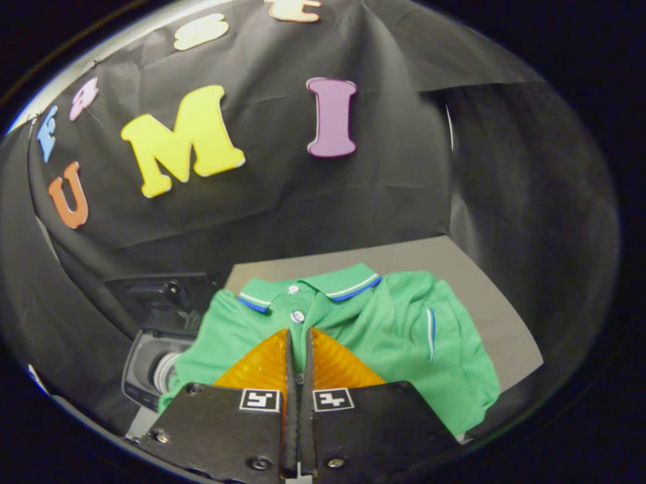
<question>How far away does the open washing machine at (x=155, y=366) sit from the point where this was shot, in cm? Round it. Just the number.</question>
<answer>35</answer>
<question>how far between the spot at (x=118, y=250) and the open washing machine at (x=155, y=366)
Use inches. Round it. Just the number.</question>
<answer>23</answer>
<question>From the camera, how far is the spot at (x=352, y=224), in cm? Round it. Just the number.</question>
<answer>71</answer>
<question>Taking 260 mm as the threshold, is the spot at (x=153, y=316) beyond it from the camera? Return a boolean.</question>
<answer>true</answer>
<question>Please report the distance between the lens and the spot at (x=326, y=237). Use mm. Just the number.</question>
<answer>738</answer>
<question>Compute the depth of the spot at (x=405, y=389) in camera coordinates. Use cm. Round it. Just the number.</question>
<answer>6</answer>
